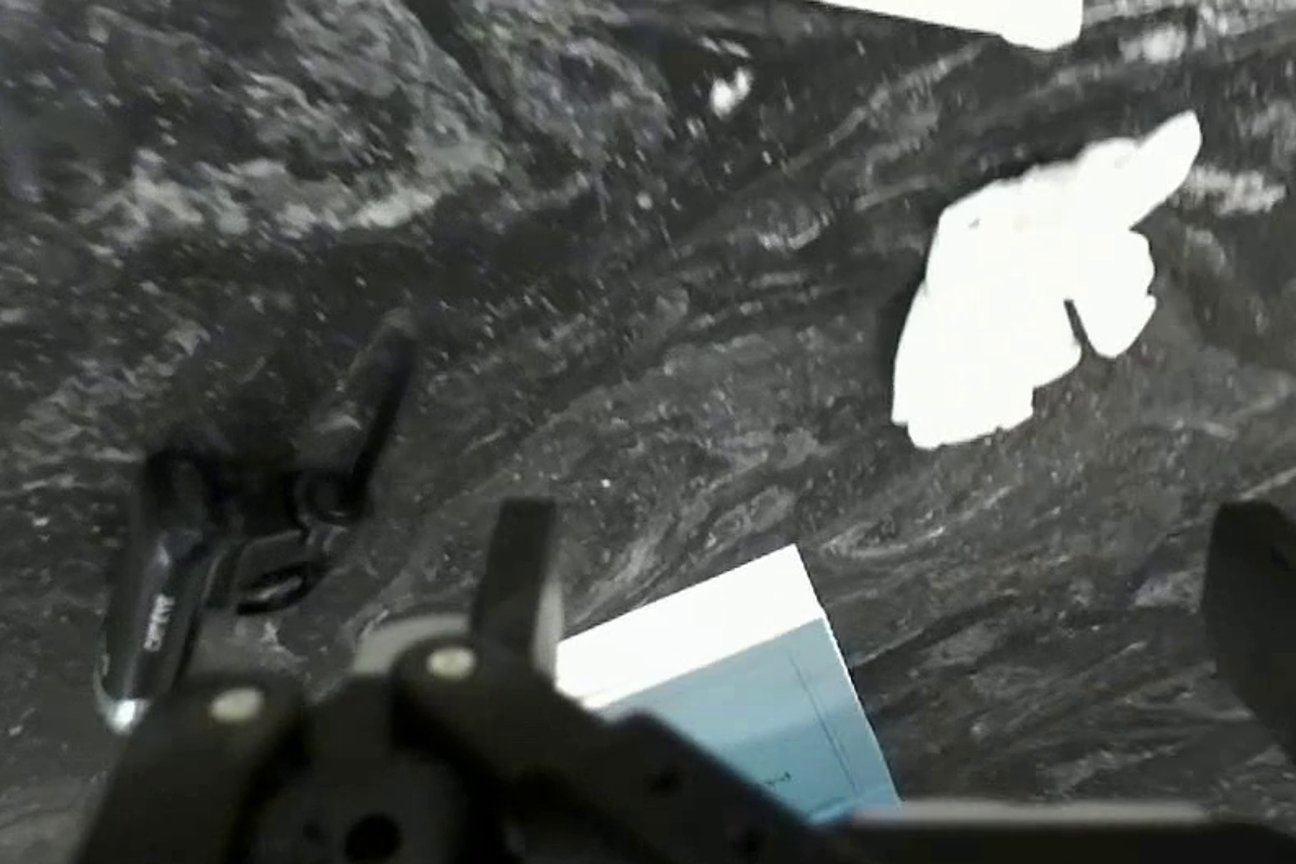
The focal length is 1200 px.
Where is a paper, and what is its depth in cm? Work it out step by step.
Position in the image: (1030, 280)
Edge pixels: (1009, 179), (1079, 361)
Size in the image = sqrt((1079 - 1009)^2 + (361 - 179)^2) = 195 px
Real size: about 5.3 cm
Distance = focal length * real size / size in the image = 1200 * 5.3 / 195 = 32.6 cm
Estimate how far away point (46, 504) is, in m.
0.31
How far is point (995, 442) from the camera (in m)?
0.41
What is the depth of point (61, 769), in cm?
39.2
